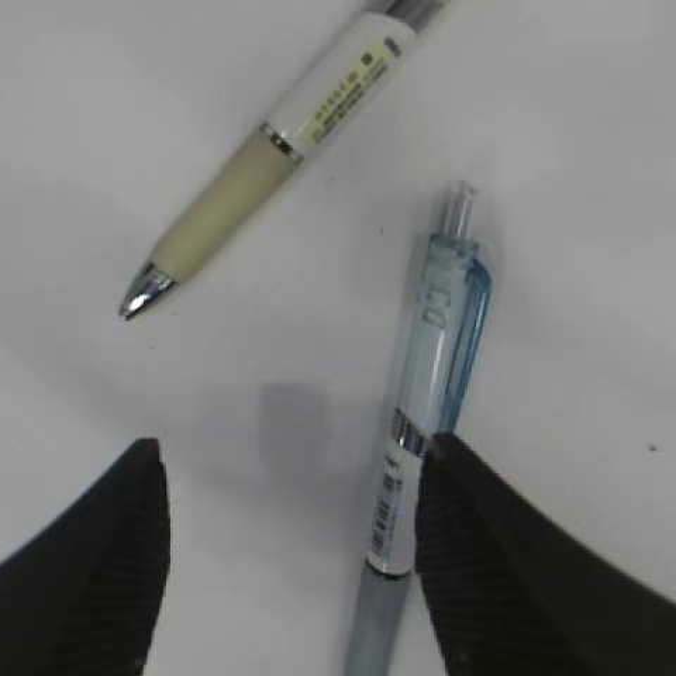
shift to point the gripper at the pen near (357, 66) - 0.6 in to the right and 2.4 in up.
end effector approach distance the pen near (357, 66) - 2.0 in.
